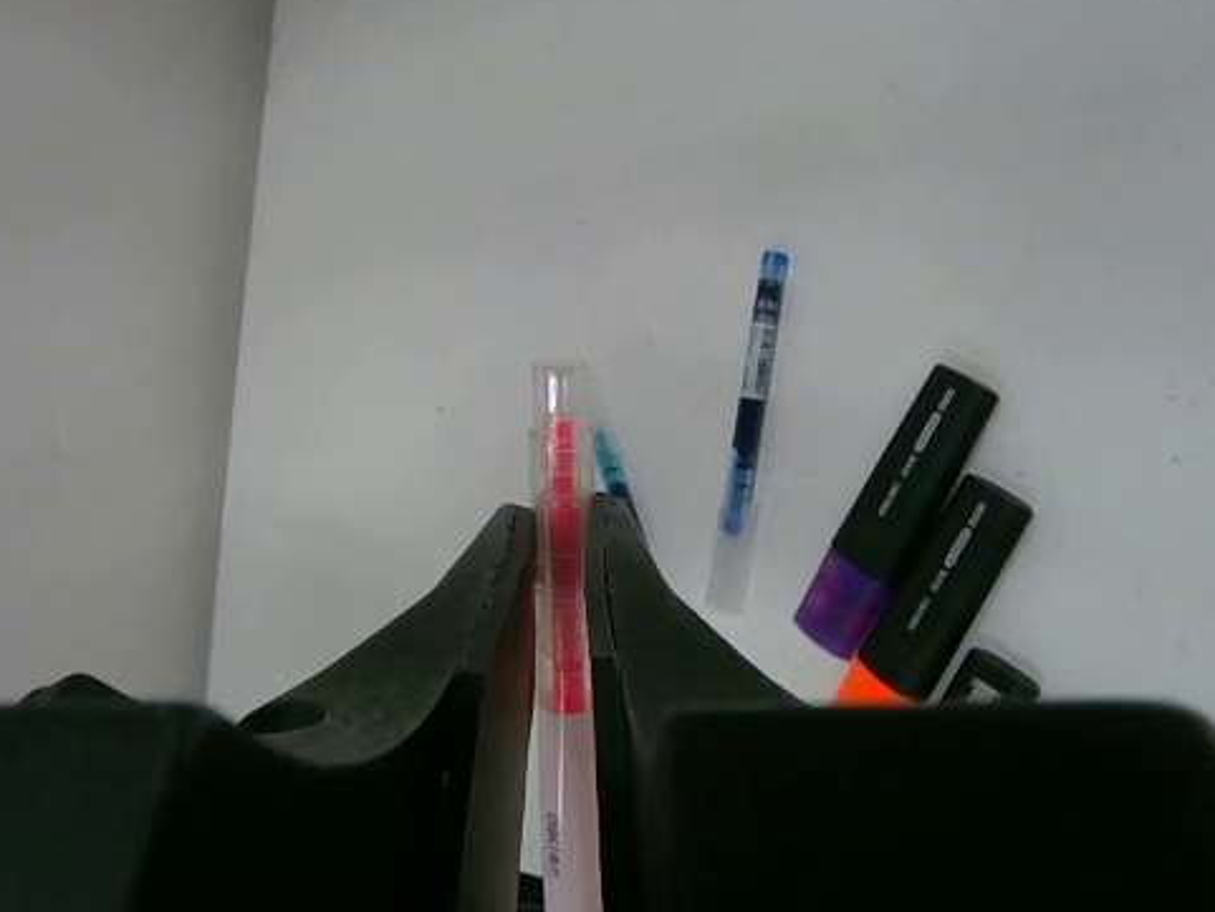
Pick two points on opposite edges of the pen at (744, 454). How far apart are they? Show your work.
True size ≈ 14.1 cm
Edge pixels: (725, 607), (770, 251)
Size in the image = sqrt((770 - 725)^2 + (607 - 251)^2) = 359 px
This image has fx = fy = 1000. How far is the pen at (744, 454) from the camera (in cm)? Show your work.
Distance = focal length * true size / size in the image = 1000 * 14.1 / 359 = 39.3 cm
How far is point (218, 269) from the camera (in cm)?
80.8
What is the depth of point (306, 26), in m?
0.738
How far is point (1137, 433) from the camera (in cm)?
29.0
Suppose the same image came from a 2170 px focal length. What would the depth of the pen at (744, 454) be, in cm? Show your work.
Distance = focal length * true size / size in the image = 2170 * 14.1 / 359 = 85.2 cm
